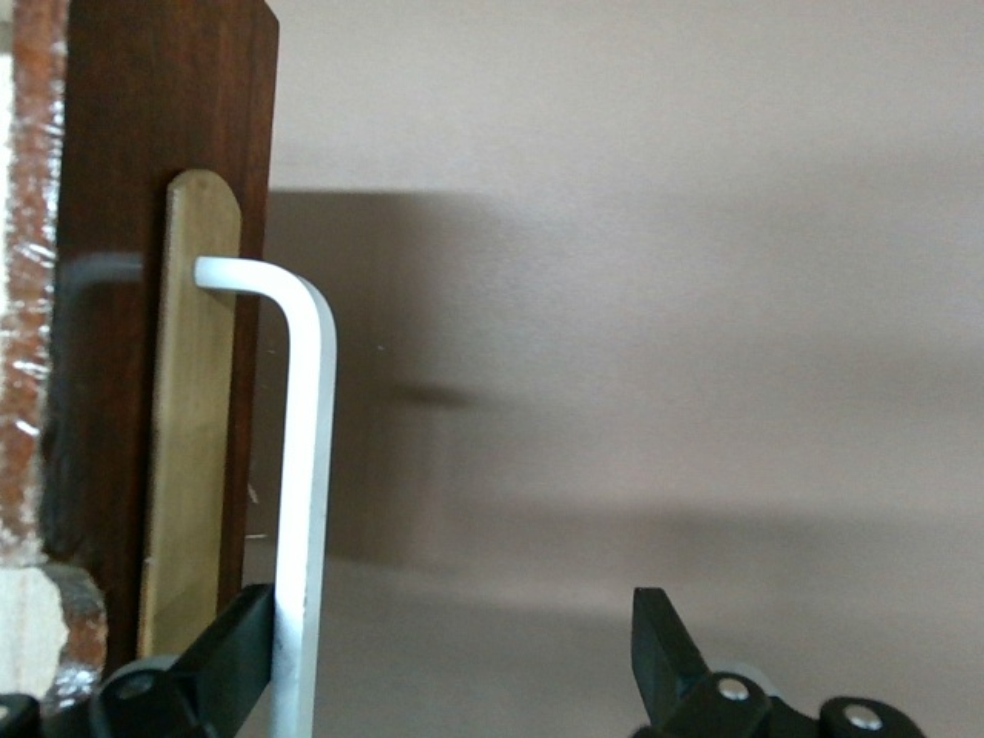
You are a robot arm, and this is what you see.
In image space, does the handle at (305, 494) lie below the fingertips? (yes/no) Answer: no
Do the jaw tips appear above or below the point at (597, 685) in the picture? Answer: above
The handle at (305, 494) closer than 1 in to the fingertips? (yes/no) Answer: no
